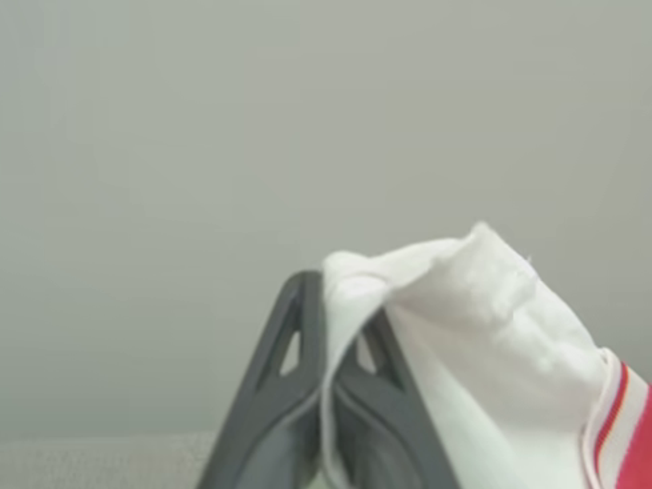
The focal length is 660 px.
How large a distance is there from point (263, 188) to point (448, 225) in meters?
0.193

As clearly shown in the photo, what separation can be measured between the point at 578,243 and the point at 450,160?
0.590 ft

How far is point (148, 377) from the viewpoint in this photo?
2.247 feet

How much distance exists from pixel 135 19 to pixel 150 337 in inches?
12.36

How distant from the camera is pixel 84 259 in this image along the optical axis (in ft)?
2.035

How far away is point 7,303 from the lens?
62.7 cm

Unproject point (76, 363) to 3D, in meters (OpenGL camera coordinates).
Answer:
(-0.260, -0.123, -0.666)

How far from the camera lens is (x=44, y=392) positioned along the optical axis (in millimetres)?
675

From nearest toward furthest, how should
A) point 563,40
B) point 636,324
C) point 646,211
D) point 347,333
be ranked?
1. point 347,333
2. point 563,40
3. point 646,211
4. point 636,324

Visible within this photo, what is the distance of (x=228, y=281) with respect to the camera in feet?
2.142

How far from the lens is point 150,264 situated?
63.3 centimetres

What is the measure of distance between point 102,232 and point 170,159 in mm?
99

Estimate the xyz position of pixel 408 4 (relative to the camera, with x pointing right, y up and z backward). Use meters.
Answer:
(0.072, 0.211, -0.572)

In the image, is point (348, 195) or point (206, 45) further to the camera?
point (348, 195)

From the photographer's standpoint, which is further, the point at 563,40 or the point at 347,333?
the point at 563,40

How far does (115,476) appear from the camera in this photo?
1.340ft

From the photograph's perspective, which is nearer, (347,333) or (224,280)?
(347,333)

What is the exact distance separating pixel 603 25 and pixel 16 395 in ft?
2.263

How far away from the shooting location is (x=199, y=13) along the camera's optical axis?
54.7cm

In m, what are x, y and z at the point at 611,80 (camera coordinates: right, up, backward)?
(0.273, 0.158, -0.632)

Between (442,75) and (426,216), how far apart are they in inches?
5.49

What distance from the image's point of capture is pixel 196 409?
711mm

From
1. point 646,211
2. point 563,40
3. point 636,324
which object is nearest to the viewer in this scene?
point 563,40
